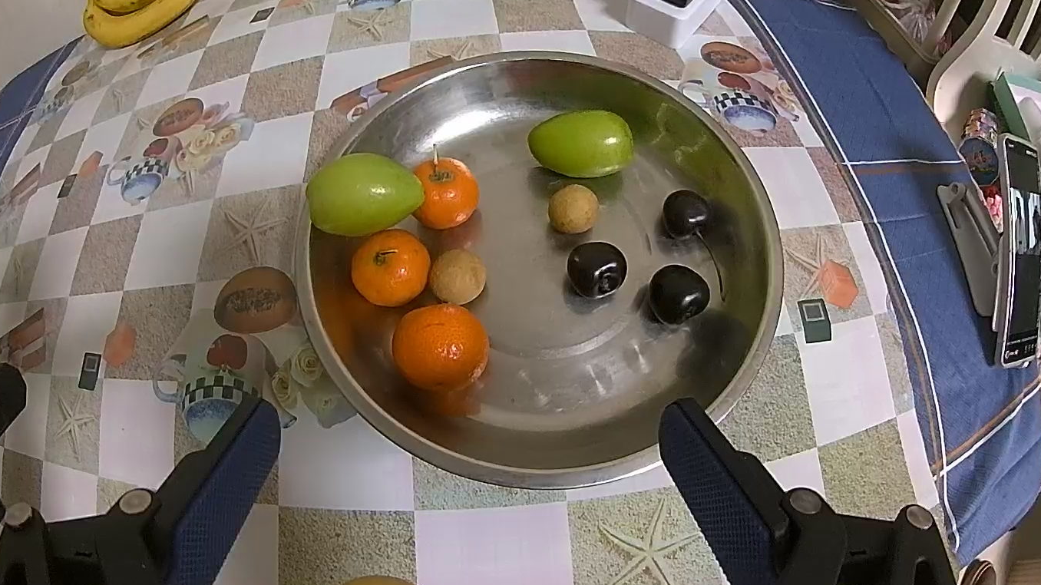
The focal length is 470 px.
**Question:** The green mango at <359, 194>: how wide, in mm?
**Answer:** 51

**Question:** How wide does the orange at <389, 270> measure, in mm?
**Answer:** 36

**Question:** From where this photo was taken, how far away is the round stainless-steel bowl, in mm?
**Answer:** 206

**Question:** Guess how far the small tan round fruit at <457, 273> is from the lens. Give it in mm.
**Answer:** 212

